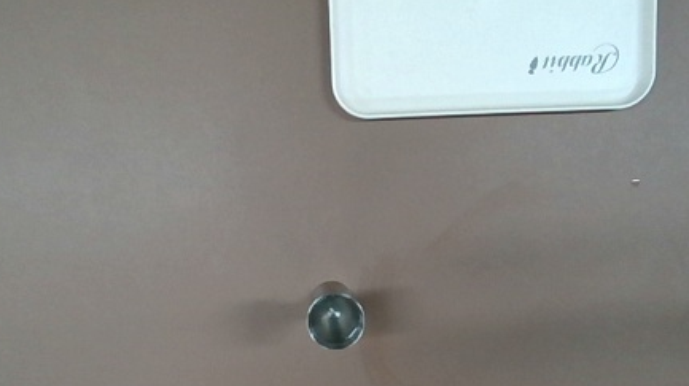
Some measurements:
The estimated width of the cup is 5 cm.
